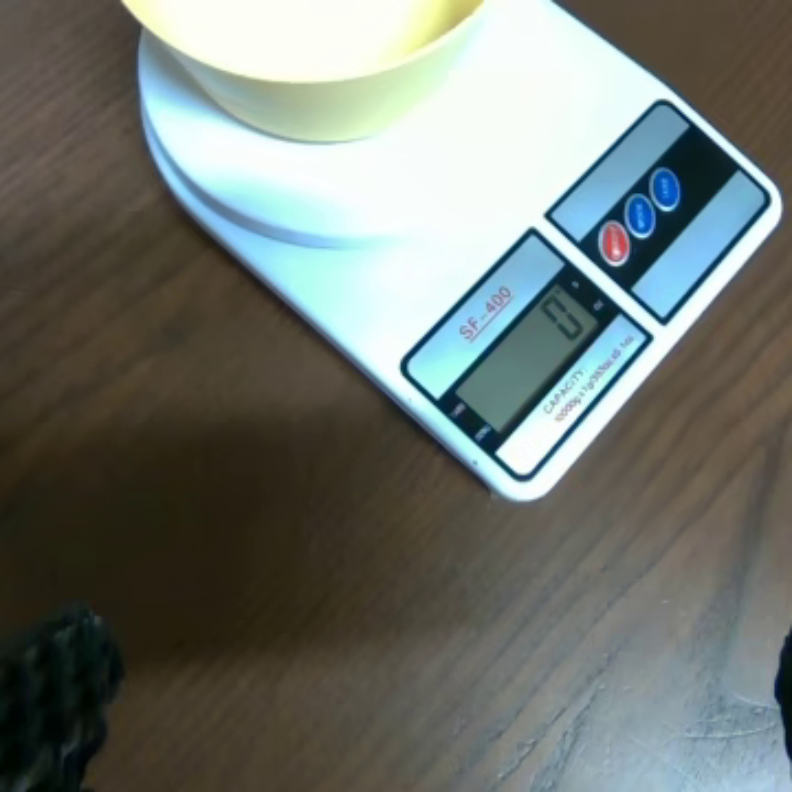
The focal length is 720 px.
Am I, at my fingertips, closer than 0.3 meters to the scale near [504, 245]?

Yes.

